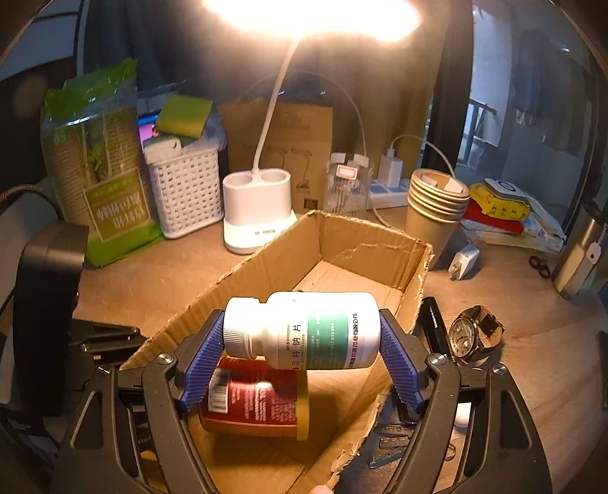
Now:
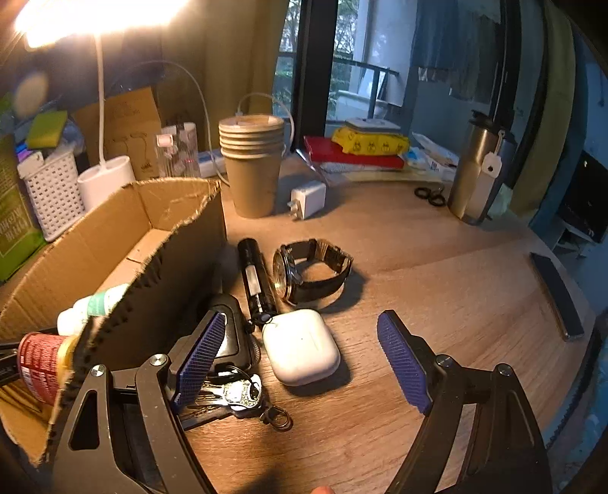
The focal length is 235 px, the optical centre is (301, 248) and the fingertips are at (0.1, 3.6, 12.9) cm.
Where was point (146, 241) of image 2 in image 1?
[321, 275]
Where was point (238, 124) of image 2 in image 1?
[432, 183]
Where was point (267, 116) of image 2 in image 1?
[447, 176]
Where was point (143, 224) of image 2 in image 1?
[315, 255]
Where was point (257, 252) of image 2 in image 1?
[437, 310]
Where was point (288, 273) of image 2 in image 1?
[476, 339]
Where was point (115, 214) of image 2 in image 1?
[296, 243]
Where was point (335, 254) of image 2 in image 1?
[491, 321]
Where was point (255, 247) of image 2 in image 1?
[435, 306]
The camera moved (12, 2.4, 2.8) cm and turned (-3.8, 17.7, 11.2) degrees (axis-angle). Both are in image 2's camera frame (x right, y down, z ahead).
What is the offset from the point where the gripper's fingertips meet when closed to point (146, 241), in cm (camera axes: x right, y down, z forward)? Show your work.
In image 1: (321, 275)
Lens distortion: too large to triangulate
Depth ~ 22.5 cm
Right of the camera ~ -17.5 cm
Down from the camera ~ -0.8 cm
From the fingertips = (right, down, depth) - fingertips = (-17.5, -0.8, 22.5) - (0.1, 3.6, 12.9) = (-17.6, -4.4, 9.6) cm
Between the fingers? no
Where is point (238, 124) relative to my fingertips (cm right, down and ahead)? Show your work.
In image 1: (432, 183)
Lens distortion: too large to triangulate
Depth ~ 23.9 cm
Right of the camera ~ -7.3 cm
Down from the camera ~ -14.4 cm
From the fingertips = (right, down, depth) - fingertips = (-7.3, -14.4, 23.9) - (0.1, 3.6, 12.9) = (-7.4, -18.0, 11.0) cm
Between the fingers? no
